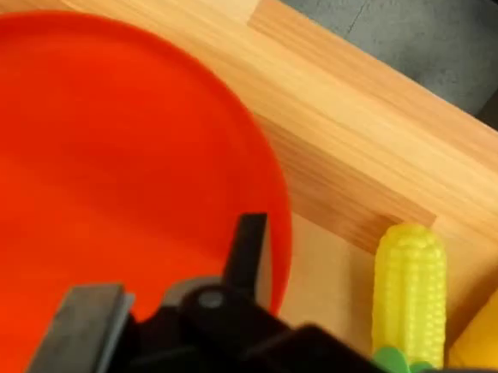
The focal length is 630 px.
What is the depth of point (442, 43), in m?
0.889
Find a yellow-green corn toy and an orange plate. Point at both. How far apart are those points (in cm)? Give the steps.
Yellow-green corn toy: pixel (410, 257), depth ≈ 26.9 cm
Orange plate: pixel (51, 163), depth ≈ 27.2 cm
Difference across the image ≈ 16.0 cm
Depth difference = 27.2 - 26.9 = 0.3 cm
Straight-line distance = √(difference across the image² + depth difference²) = √(16.0² + 0.3²) = 16.0 cm
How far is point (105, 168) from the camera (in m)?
0.275
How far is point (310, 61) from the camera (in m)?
0.278
